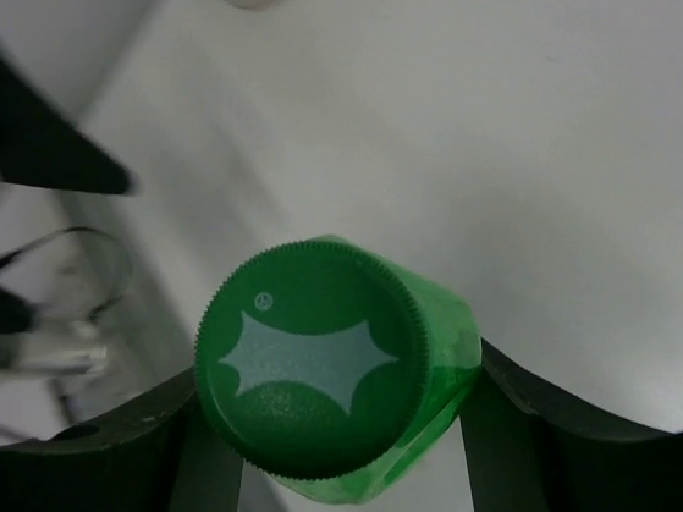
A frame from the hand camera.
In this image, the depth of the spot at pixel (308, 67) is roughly 44.2 centimeters.
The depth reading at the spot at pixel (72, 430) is 7.7 centimeters.
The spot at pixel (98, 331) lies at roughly 51.8 centimeters from the camera.
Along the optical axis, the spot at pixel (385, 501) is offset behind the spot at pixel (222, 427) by 25.6 centimeters.
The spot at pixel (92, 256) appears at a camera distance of 57.1 centimeters.
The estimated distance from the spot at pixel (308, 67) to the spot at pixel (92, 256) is 33.9 centimeters.
